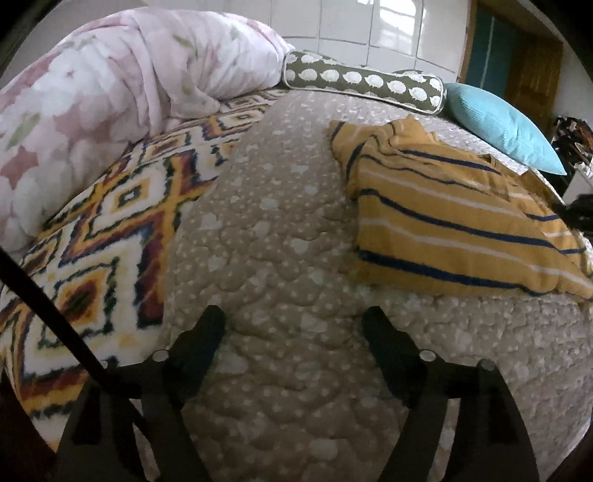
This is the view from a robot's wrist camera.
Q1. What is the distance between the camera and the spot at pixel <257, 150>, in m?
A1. Roughly 0.233 m.

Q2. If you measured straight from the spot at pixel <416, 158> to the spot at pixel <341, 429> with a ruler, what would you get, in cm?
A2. Roughly 22.4 cm.

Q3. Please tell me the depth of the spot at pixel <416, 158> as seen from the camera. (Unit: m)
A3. Roughly 0.187 m.

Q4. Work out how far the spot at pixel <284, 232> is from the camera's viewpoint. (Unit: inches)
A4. Roughly 6.1 in.

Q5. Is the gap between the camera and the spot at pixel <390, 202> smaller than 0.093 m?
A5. No.

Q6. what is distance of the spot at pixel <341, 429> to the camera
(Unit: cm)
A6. Roughly 7.4 cm.

